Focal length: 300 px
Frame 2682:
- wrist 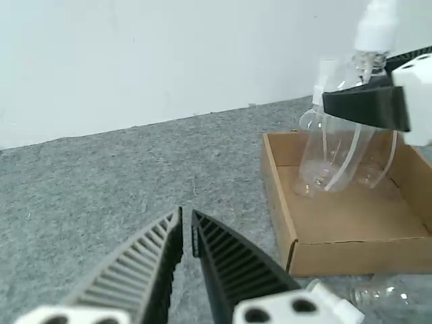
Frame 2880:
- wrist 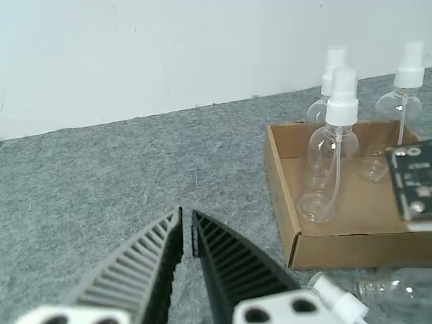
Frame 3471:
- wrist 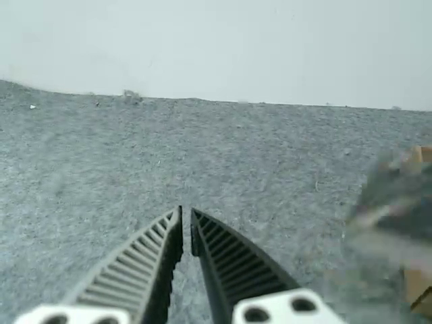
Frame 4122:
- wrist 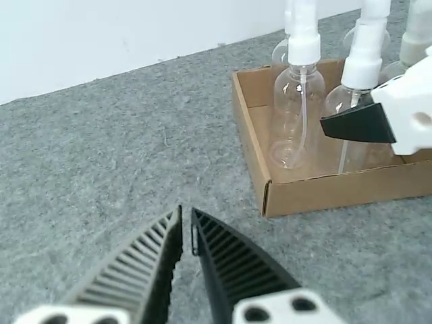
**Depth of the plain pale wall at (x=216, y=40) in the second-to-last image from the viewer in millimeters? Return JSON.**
{"estimate_mm": 408}

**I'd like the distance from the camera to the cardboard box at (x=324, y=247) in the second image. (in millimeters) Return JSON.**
{"estimate_mm": 262}

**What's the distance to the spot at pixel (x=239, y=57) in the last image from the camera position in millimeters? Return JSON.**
{"estimate_mm": 439}

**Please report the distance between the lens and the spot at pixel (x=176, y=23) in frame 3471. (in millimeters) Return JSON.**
{"estimate_mm": 402}

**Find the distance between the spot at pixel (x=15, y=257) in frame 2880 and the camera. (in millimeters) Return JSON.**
{"estimate_mm": 332}

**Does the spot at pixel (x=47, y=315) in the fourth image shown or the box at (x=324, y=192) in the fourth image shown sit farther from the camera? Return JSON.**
{"estimate": "box at (x=324, y=192) in the fourth image shown"}

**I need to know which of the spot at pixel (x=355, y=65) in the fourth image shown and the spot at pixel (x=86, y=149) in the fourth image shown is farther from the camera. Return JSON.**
{"estimate": "spot at pixel (x=86, y=149) in the fourth image shown"}

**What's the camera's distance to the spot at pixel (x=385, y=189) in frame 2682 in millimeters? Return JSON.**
{"estimate_mm": 349}

